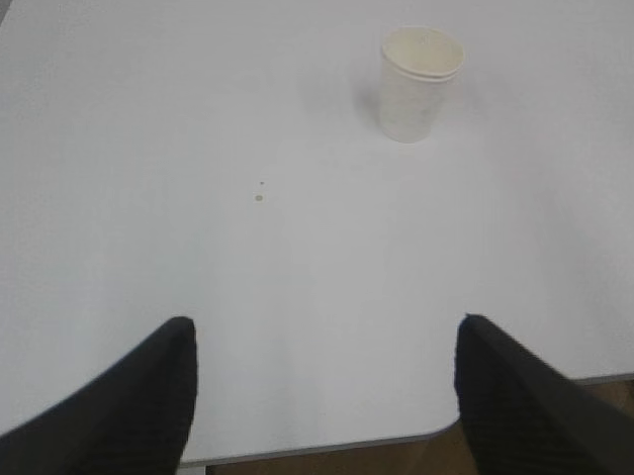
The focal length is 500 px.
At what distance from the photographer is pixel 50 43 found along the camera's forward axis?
56.0 centimetres

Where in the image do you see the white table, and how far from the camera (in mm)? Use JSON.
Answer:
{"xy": [297, 279], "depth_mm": 402}

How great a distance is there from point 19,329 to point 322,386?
0.225 metres

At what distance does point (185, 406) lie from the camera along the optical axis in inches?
4.41

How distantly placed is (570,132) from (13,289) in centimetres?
52.8

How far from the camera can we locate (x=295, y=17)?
606 mm

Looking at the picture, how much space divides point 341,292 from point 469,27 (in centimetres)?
40.2

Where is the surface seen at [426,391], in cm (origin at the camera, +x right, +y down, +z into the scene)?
(7.7, 10.8, 35.5)

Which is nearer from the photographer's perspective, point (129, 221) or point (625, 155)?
point (129, 221)

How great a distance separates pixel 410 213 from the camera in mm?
443

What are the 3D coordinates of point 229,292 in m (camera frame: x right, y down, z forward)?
(-0.069, 0.043, 0.393)

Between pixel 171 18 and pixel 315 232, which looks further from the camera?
pixel 171 18

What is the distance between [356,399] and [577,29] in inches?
21.18

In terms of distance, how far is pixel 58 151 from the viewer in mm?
470

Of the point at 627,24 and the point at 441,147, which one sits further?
the point at 627,24

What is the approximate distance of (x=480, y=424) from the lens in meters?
0.106

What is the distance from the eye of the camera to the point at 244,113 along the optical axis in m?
0.508

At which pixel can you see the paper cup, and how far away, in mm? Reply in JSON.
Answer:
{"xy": [419, 82], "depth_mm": 426}

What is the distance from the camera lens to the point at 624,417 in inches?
3.05
